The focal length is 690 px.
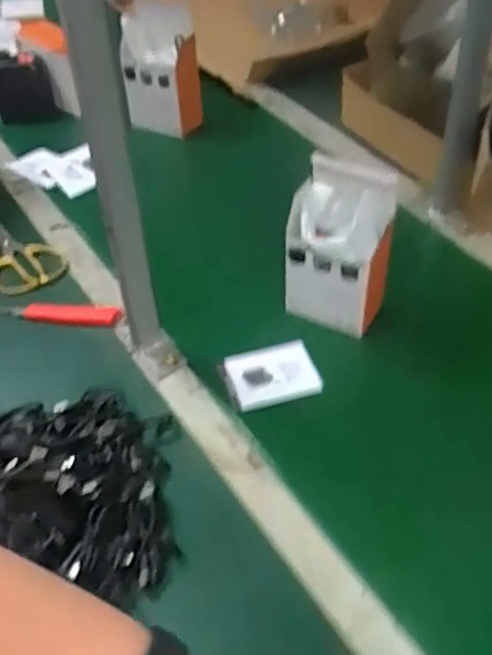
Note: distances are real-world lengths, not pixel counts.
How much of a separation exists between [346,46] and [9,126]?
1.932 feet

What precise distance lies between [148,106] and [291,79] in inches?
11.21

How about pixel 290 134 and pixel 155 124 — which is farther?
pixel 290 134

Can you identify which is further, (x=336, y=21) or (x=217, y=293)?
(x=217, y=293)

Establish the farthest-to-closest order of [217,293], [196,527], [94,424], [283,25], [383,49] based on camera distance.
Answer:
1. [217,293]
2. [283,25]
3. [383,49]
4. [94,424]
5. [196,527]

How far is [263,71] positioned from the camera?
1262mm

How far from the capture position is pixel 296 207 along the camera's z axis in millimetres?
711

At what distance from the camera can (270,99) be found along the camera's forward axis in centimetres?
128.2

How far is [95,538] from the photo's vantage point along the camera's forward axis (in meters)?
0.57

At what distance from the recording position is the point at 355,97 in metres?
1.09

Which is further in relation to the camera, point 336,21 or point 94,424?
point 336,21

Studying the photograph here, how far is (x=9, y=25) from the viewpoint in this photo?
1292 mm

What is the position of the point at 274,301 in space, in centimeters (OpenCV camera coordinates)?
(8.4, -7.4, 201.0)

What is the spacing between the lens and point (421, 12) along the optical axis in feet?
3.27

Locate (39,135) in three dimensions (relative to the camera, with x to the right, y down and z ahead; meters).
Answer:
(-0.341, -0.315, 1.182)

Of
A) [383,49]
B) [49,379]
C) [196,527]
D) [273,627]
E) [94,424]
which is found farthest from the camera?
[383,49]

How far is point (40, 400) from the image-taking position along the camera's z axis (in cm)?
71.9

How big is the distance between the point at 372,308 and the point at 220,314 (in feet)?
4.10

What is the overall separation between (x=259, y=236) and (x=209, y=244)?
132 mm

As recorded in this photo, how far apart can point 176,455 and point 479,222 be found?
481mm

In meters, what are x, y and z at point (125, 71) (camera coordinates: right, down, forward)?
(-0.185, -0.393, 1.105)

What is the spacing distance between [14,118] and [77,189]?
0.928ft

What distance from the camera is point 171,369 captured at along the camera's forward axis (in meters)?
0.75
